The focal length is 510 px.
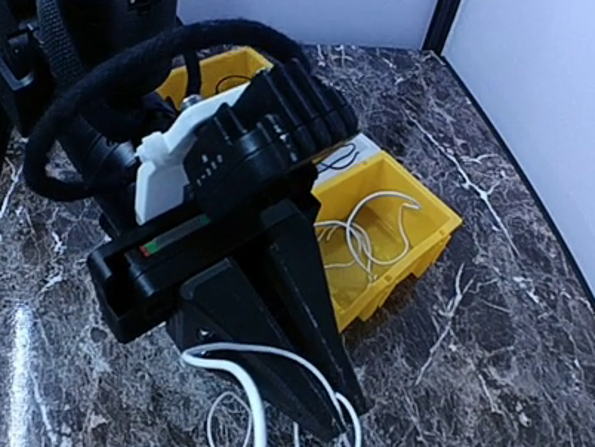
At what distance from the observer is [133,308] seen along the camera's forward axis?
0.180m

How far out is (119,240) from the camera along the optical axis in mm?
170

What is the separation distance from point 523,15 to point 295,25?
1.282ft

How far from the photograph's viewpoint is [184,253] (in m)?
0.171

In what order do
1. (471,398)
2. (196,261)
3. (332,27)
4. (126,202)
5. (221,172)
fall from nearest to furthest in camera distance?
(221,172), (196,261), (126,202), (471,398), (332,27)

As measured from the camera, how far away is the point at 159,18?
0.183 metres

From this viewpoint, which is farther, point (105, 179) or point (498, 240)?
point (498, 240)

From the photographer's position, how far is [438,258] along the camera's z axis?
0.575 metres

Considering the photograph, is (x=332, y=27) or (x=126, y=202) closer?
(x=126, y=202)

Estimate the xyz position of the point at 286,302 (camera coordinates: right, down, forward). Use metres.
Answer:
(-0.004, 0.029, 0.186)

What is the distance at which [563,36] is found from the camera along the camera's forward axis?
61.8 centimetres

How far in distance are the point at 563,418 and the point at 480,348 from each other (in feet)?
0.406

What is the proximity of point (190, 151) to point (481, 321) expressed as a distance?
18.62 inches

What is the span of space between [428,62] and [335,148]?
815mm

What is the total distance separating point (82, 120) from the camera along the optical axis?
214 millimetres

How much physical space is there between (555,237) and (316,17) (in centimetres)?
54.1

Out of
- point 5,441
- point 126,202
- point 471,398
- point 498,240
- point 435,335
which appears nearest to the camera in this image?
point 126,202

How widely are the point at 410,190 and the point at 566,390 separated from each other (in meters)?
0.284

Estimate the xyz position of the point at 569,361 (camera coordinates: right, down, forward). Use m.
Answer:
(0.313, 0.157, 0.512)

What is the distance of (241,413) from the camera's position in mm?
422

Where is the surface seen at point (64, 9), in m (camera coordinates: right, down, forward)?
(-0.087, -0.081, 0.166)

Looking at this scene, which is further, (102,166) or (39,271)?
(39,271)

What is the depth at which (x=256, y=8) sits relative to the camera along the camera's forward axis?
2.650ft
